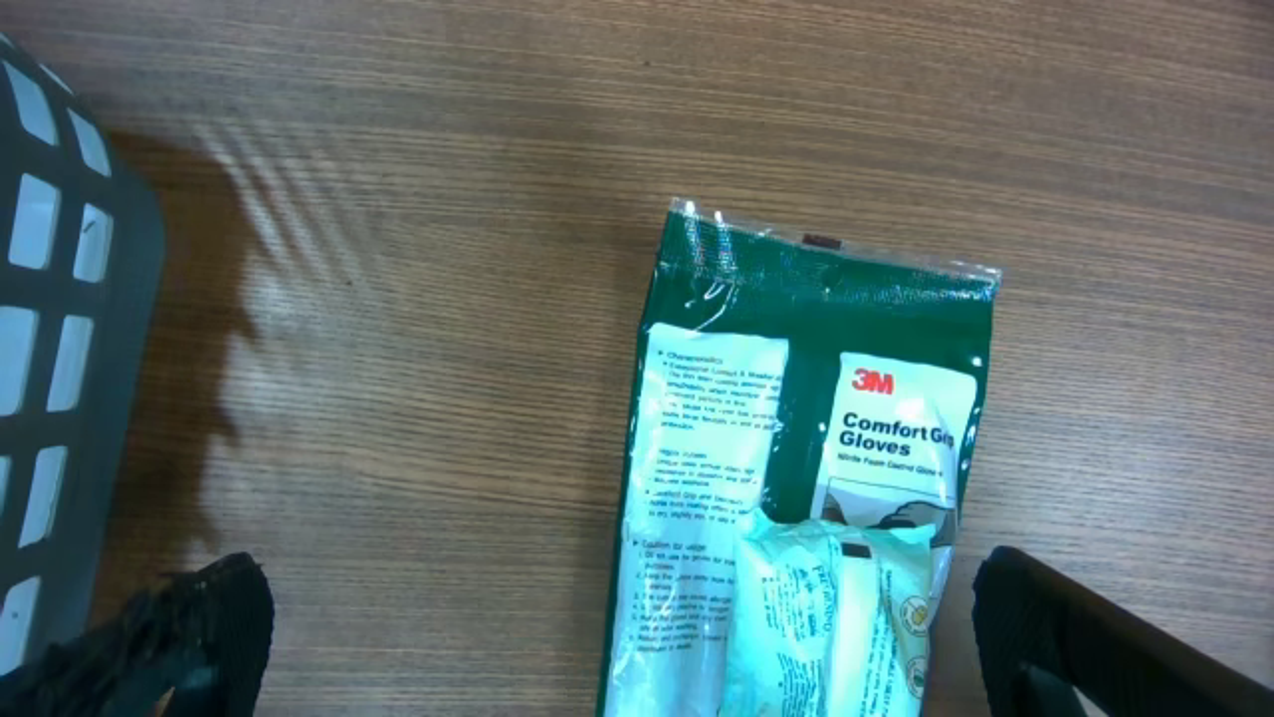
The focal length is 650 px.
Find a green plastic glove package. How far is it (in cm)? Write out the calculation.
Location: (817, 341)
Edge pixels: (627, 454), (957, 522)
Size in the image = sqrt((957 - 627)**2 + (522 - 454)**2) = 337 px
Actual size ~ 12.7 cm
Distance from the camera = focal length * actual size / size in the image = 650 * 12.7 / 337 = 24.5 cm
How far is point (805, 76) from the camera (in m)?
0.26
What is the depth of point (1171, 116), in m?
0.28
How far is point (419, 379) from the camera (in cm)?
23.7
